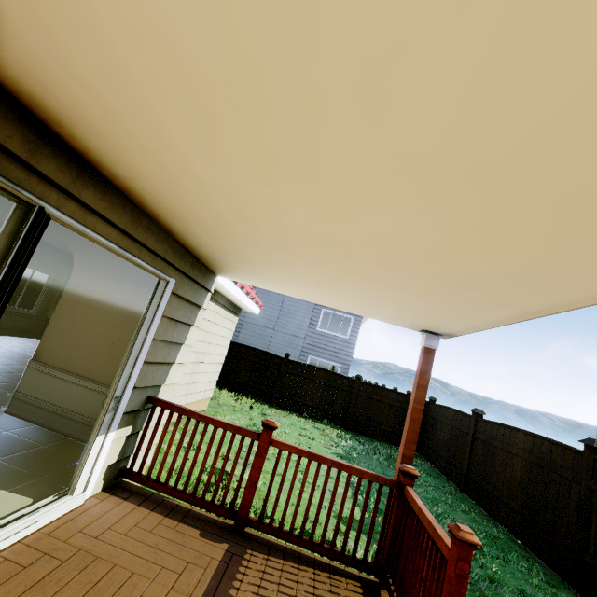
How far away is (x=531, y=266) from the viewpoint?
4.91 feet

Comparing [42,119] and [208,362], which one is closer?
[42,119]

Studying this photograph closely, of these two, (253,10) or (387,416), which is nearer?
(253,10)

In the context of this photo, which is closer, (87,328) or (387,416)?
(87,328)

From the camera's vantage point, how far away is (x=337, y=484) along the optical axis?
2.93 metres

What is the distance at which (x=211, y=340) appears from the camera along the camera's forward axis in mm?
7484

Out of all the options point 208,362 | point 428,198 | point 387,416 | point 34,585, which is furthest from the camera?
point 387,416

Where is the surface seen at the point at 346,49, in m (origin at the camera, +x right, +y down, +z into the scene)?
(0.12, -0.63, 0.76)

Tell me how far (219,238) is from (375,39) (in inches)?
78.6

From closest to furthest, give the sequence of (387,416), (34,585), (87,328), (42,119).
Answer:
(42,119), (34,585), (87,328), (387,416)

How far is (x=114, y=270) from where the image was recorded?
420 cm

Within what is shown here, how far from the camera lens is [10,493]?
246 cm

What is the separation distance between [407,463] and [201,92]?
146 inches

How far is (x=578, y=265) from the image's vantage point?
1.37 m

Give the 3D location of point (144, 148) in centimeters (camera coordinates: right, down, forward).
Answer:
(-78, -75, 150)

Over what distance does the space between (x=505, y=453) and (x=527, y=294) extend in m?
7.10

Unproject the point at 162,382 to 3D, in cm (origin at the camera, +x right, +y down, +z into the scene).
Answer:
(-157, 98, 345)

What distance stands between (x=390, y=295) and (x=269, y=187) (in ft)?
5.18

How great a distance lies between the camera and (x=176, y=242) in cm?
299

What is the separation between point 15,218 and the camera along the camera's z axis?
1.62 m

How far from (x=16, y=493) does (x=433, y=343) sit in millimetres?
4221

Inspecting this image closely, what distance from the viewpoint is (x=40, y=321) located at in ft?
30.5

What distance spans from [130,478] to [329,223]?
10.7 feet
